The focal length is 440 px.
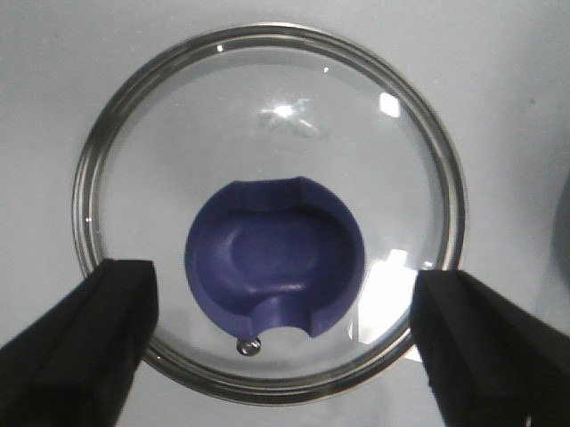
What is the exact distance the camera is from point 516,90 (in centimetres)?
19.9

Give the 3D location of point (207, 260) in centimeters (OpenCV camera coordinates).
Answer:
(-2.7, 2.3, 15.0)

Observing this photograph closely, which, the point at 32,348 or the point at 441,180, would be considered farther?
the point at 441,180

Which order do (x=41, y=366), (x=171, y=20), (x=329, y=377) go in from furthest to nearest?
(x=329, y=377) > (x=171, y=20) > (x=41, y=366)

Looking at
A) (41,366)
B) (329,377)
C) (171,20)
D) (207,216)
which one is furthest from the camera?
(329,377)

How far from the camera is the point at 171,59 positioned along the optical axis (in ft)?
0.622

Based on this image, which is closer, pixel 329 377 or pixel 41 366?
pixel 41 366

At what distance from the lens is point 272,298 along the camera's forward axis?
0.156 metres

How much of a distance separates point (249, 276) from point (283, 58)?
0.323 ft

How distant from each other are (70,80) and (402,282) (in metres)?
0.178

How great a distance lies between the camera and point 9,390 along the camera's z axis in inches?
2.60

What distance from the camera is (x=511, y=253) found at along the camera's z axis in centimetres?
21.1

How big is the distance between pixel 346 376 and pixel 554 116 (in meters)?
0.155

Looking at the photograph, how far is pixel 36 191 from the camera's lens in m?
0.200

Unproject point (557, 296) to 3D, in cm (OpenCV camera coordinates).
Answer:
(13.2, 5.0, 21.4)

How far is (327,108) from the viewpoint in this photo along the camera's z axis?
0.650 ft

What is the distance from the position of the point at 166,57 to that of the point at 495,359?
6.58 inches

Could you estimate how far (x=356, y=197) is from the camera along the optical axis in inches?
8.05

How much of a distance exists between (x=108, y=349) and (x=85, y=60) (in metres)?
0.155

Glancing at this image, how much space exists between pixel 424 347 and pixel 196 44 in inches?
5.96

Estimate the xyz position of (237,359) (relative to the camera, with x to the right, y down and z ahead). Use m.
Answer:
(-0.024, 0.082, 0.216)

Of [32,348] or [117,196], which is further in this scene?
[117,196]

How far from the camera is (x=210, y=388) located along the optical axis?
209 millimetres
